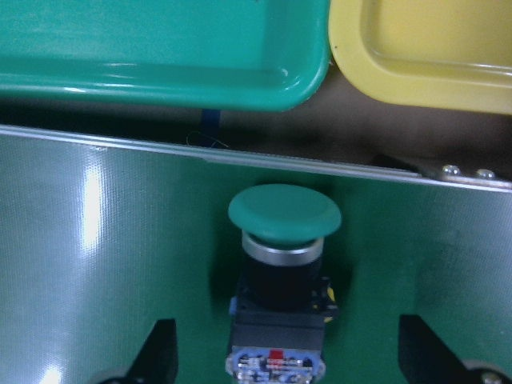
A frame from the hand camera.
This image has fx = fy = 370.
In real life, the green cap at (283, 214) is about 4.0 centimetres long.
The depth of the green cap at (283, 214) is 13.1 centimetres.
